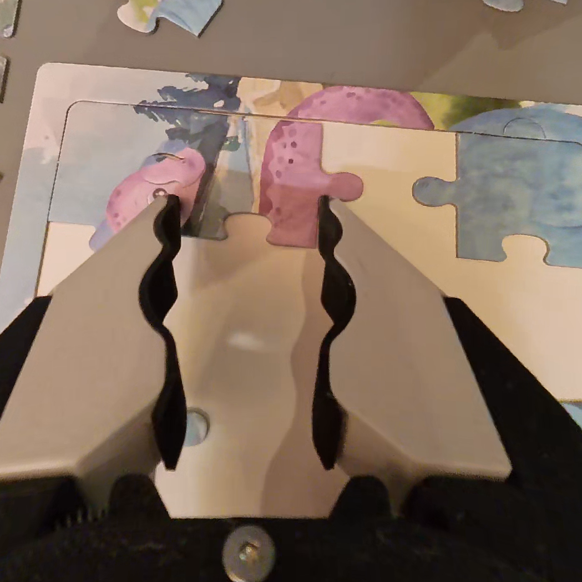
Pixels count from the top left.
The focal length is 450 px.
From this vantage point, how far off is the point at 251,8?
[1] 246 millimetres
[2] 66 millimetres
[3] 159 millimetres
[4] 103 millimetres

3

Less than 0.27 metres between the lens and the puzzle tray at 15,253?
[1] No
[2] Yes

2

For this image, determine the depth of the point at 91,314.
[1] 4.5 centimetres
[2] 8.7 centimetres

2

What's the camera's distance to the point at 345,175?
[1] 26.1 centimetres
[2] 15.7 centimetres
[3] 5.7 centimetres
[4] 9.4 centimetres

2

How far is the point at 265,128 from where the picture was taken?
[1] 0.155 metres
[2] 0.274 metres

1

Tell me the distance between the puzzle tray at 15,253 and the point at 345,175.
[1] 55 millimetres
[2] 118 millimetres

2

